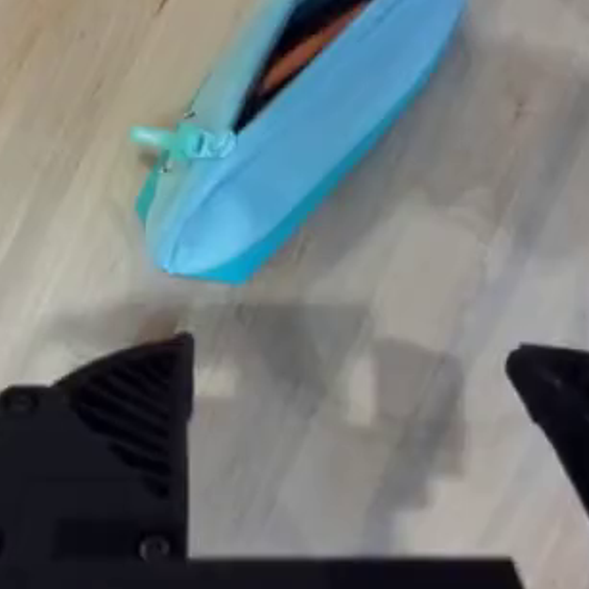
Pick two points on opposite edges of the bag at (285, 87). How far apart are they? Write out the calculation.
True size ≈ 8.6 cm
Edges: (234, 39), (359, 158)
Size in pixels = √((359 − 234)² + (158 − 39)²) = 173 px
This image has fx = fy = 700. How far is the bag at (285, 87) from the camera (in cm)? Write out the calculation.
Depth = focal length × true size / size in pixels = 700 × 8.6 / 173 = 34.8 cm
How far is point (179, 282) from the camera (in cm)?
39.2
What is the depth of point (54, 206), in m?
0.398
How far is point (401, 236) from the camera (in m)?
0.394
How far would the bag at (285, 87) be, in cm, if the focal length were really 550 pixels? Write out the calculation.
Depth = focal length × true size / size in pixels = 550 × 8.6 / 173 = 27.3 cm
